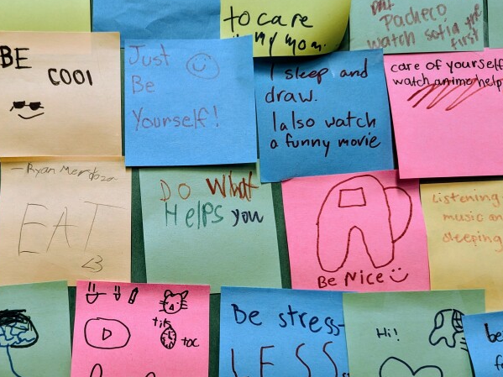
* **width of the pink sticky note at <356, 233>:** 0.08 metres
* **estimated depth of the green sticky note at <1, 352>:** 0.46 metres
